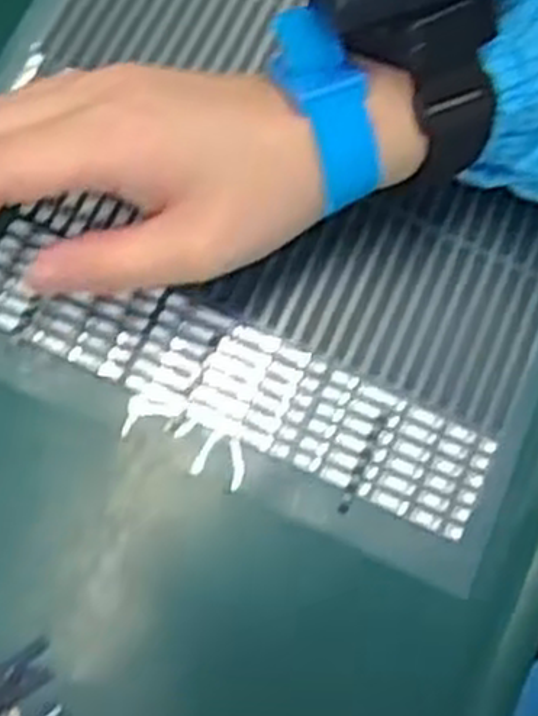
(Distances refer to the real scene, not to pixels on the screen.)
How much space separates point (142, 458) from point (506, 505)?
12.3cm

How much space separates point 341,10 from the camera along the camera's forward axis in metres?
0.326

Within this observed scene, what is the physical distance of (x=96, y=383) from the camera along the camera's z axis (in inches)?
14.98

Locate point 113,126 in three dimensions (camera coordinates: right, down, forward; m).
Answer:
(-0.047, -0.069, 0.329)

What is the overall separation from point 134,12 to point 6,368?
0.150 m

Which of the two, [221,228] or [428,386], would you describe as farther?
[428,386]

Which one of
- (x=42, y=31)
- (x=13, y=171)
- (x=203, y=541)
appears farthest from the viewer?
(x=42, y=31)

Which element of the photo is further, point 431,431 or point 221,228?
point 431,431

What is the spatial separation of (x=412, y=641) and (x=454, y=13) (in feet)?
0.663

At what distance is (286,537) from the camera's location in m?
0.377

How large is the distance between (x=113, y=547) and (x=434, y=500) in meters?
0.108

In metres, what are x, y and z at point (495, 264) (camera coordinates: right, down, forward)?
(0.082, -0.034, 0.411)

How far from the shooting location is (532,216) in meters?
0.415

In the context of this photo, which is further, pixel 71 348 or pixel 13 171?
pixel 71 348

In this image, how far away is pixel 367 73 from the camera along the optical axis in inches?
13.82

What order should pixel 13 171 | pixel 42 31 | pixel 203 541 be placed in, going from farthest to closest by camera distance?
pixel 42 31 → pixel 203 541 → pixel 13 171

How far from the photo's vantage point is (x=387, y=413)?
0.388 metres

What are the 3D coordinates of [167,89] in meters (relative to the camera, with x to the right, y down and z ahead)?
(-0.032, -0.084, 0.342)

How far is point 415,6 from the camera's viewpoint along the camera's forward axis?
33.4 centimetres

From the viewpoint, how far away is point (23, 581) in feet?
1.199

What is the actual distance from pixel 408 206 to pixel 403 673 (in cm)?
16.2

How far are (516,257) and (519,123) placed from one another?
0.201 ft

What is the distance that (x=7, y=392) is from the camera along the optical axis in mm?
376
